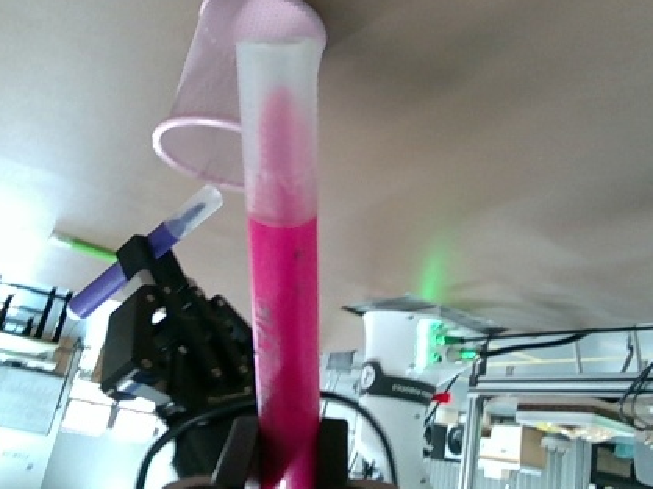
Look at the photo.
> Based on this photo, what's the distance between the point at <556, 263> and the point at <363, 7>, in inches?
Approx. 17.5 in
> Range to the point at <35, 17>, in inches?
Approx. 16.7 in
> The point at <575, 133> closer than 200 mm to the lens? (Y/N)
N
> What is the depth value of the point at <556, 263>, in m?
Approx. 0.690 m
